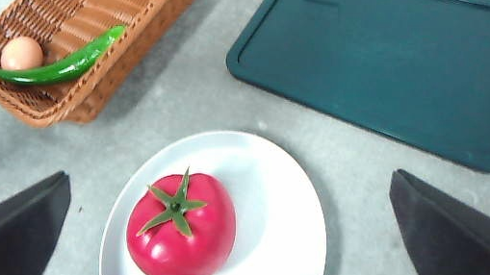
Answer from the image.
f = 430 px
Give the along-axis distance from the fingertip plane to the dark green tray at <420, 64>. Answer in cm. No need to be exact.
25 cm

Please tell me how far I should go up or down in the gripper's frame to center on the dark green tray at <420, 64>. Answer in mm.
52 mm down

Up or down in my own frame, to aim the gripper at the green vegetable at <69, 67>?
down

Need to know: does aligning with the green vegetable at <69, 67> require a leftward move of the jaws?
yes

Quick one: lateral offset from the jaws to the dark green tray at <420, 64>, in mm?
164 mm right

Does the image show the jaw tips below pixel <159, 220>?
no

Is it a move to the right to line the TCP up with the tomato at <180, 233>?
no

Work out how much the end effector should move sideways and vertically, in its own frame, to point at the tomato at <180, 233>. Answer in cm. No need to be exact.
3 cm left, 14 cm down

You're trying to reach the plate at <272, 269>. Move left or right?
right

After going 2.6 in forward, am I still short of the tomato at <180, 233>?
yes

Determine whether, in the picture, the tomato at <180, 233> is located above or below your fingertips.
below

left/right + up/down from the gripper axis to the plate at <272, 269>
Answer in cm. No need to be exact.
3 cm right, 18 cm down

